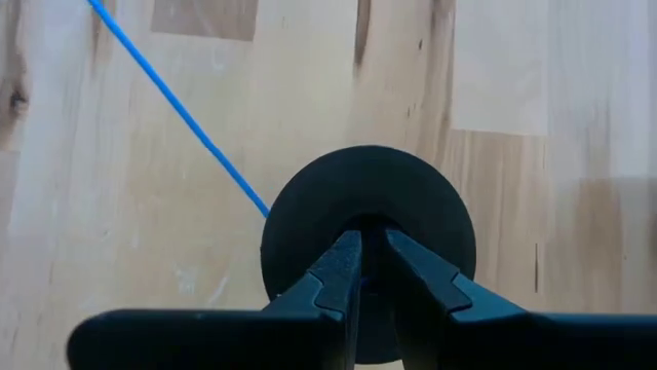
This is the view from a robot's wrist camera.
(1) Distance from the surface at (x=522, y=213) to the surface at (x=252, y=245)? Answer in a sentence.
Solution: The distance separating the surface at (x=252, y=245) and the surface at (x=522, y=213) is roughly 10.9 cm.
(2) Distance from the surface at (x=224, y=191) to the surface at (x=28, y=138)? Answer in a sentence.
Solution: The distance separating the surface at (x=28, y=138) and the surface at (x=224, y=191) is roughly 7.7 cm.
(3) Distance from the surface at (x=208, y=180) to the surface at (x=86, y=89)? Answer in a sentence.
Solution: The distance separating the surface at (x=86, y=89) and the surface at (x=208, y=180) is roughly 5.9 cm.
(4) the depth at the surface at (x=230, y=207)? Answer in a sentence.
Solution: Along the camera's viewing axis, the surface at (x=230, y=207) is 13.2 cm out.
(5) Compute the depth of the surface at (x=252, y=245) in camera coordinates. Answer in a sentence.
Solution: From where the picture was taken, the surface at (x=252, y=245) is about 13.2 cm away.
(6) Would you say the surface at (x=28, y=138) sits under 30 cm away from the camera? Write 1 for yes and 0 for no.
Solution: 1
